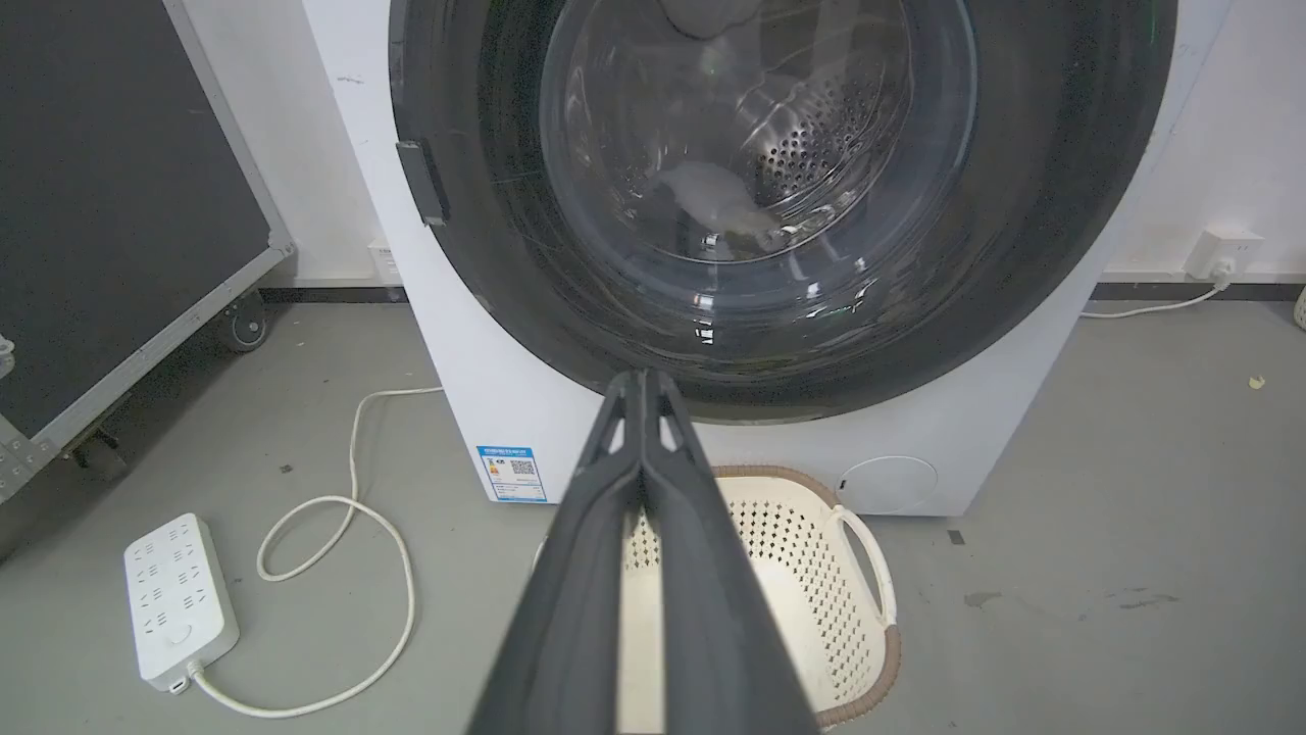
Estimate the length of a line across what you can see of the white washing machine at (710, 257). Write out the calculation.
Actual size ~ 60.2 cm
Opposite edges: (396, 257), (1107, 257)
Size in the image = 1107 - 396 = 711 px
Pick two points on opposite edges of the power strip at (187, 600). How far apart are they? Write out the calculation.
Actual size ~ 11.6 cm
Opposite edges: (132, 617), (225, 590)
Size in the image = sqrt((225 - 132)**2 + (617 - 590)**2) = 97 px
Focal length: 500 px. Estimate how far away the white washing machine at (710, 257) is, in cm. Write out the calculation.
Distance = focal length * actual size / size in the image = 500 * 60.2 / 711 = 42.3 cm
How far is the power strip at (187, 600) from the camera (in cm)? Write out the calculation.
Distance = focal length * actual size / size in the image = 500 * 11.6 / 97 = 59.8 cm
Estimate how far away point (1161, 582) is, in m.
0.560
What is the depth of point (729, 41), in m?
0.354
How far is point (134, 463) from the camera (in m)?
0.820
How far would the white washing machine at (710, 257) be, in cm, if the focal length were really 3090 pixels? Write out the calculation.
Distance = focal length * actual size / size in the image = 3090 * 60.2 / 711 = 261.6 cm
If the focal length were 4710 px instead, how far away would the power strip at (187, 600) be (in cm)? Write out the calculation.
Distance = focal length * actual size / size in the image = 4710 * 11.6 / 97 = 563.3 cm
